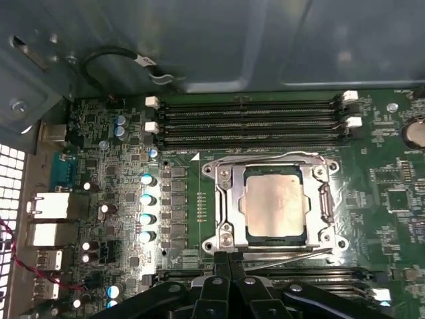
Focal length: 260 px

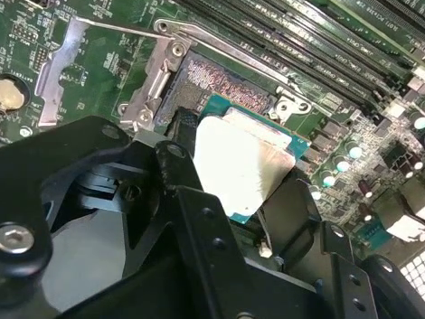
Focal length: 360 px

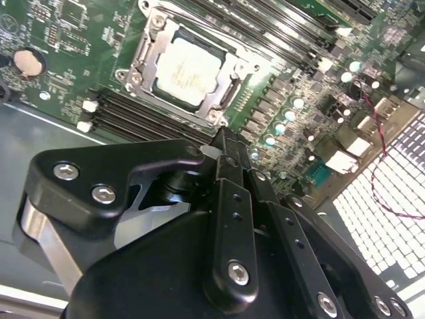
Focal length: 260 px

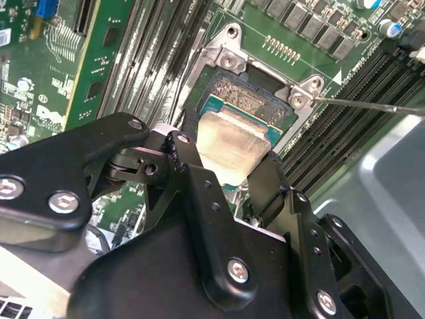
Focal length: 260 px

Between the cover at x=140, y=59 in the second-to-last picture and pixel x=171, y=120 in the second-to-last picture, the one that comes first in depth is the cover at x=140, y=59 in the second-to-last picture.
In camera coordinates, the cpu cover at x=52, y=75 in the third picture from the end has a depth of 0.157 metres.
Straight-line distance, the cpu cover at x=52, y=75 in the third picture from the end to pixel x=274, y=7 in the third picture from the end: 0.113 metres.
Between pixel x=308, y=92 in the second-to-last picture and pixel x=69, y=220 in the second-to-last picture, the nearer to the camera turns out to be pixel x=69, y=220 in the second-to-last picture.
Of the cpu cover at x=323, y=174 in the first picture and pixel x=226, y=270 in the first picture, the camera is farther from the cpu cover at x=323, y=174 in the first picture.
